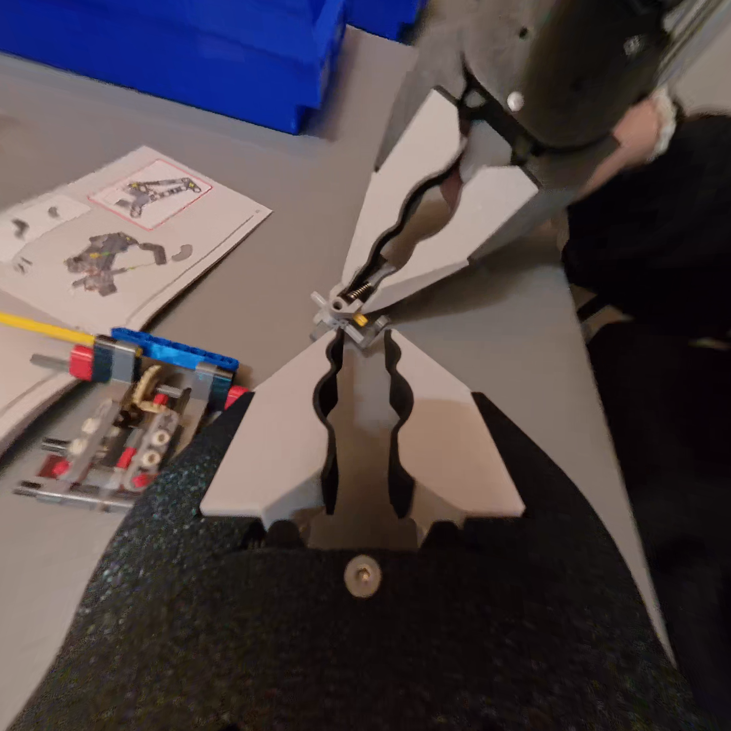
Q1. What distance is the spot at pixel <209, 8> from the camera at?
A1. It's 19.1 cm away.

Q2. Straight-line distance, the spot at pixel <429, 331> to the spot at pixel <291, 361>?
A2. The distance is about 11.6 cm.

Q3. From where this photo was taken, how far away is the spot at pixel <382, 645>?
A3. Looks like 4.3 cm.

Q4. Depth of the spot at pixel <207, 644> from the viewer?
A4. Estimated at 4.3 cm.

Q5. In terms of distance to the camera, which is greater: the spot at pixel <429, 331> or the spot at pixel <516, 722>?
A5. The spot at pixel <429, 331> lies farther out.

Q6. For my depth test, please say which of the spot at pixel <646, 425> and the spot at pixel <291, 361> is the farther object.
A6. It's the spot at pixel <646, 425>.

